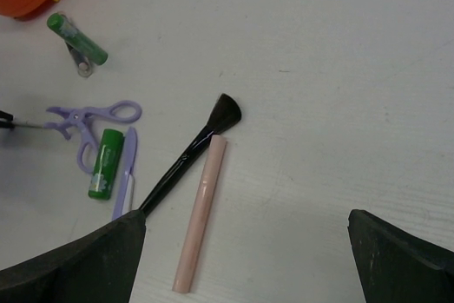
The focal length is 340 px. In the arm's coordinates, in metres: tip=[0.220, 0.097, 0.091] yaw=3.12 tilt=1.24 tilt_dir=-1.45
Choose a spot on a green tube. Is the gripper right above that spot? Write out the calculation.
Green tube: pixel (56, 23)
Where the gripper would land: (303, 248)
Offset right in the picture ~ -0.219 m
Offset up in the picture ~ 0.224 m
Picture right, in the arm's axes = (cos(yaw), sin(yaw)) = (cos(3.12), sin(3.12)) = (-1.000, 0.022)
Picture up, in the arm's axes = (-sin(yaw), cos(yaw)) = (-0.022, -1.000)
Move = offset right * picture right + offset up * picture up = -0.219 * (-1.000, 0.022) + 0.224 * (-0.022, -1.000) = (0.214, -0.229) m
Target = tip + move = (0.220, 0.097) + (0.214, -0.229) = (0.434, -0.132) m
Length of the move = sqrt(0.214**2 + (-0.229)**2) = 0.313 m
Lined up (within 0.02 m)? 0.313 >= 0.02, so no
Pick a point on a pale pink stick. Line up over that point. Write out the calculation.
Pale pink stick: pixel (203, 201)
Where the gripper would land: (303, 248)
Offset right in the picture ~ -0.076 m
Offset up in the picture ~ 0.040 m
Picture right, in the arm's axes = (cos(yaw), sin(yaw)) = (cos(3.12), sin(3.12)) = (-1.000, 0.022)
Picture up, in the arm's axes = (-sin(yaw), cos(yaw)) = (-0.022, -1.000)
Move = offset right * picture right + offset up * picture up = -0.076 * (-1.000, 0.022) + 0.040 * (-0.022, -1.000) = (0.075, -0.042) m
Target = tip + move = (0.220, 0.097) + (0.075, -0.042) = (0.295, 0.055) m
Length of the move = sqrt(0.075**2 + (-0.042)**2) = 0.086 m
Lined up before moving (within 0.02 m)? 0.086 >= 0.02, so no
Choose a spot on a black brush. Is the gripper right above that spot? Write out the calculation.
Black brush: pixel (224, 116)
Where the gripper would land: (303, 248)
Offset right in the picture ~ -0.058 m
Offset up in the picture ~ 0.113 m
Picture right, in the arm's axes = (cos(yaw), sin(yaw)) = (cos(3.12), sin(3.12)) = (-1.000, 0.022)
Picture up, in the arm's axes = (-sin(yaw), cos(yaw)) = (-0.022, -1.000)
Move = offset right * picture right + offset up * picture up = -0.058 * (-1.000, 0.022) + 0.113 * (-0.022, -1.000) = (0.056, -0.114) m
Target = tip + move = (0.220, 0.097) + (0.056, -0.114) = (0.276, -0.017) m
Length of the move = sqrt(0.056**2 + (-0.114)**2) = 0.127 m
Lined up (within 0.02 m)? 0.127 >= 0.02, so no
